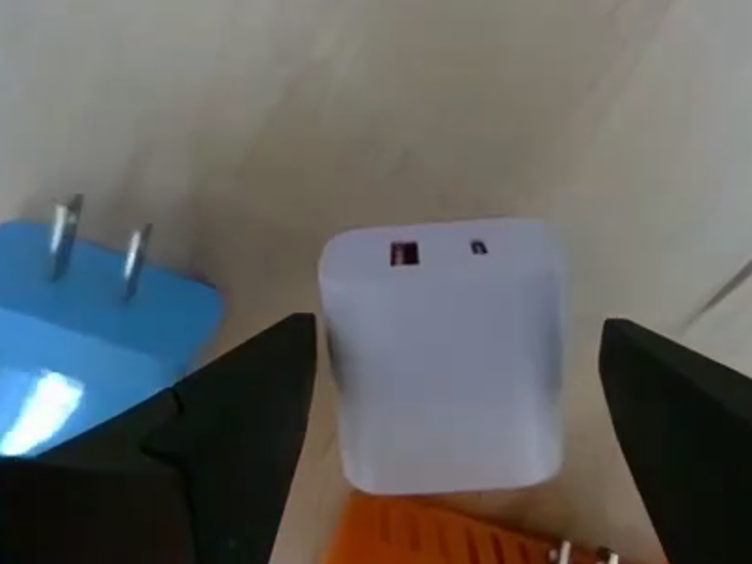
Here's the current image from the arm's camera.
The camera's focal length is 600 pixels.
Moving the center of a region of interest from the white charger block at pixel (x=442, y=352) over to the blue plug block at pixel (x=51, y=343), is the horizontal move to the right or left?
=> left
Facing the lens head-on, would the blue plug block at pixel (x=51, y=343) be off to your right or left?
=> right
